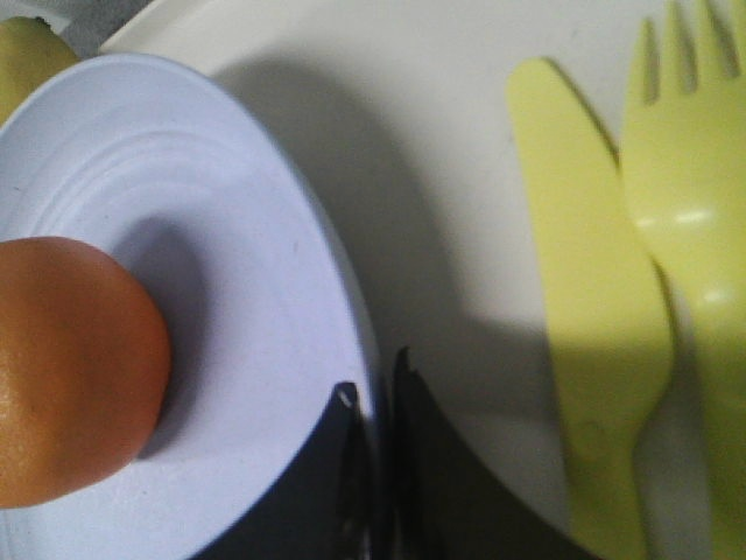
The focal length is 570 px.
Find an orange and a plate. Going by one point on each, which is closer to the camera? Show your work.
Orange: at (84, 337), depth ≈ 14.4 cm
Plate: at (156, 172), depth ≈ 18.1 cm
Comparison: 14.4 < 18.1
Closer to the camera: orange
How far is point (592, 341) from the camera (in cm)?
10.8
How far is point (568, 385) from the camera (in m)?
0.111
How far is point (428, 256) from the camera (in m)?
0.141
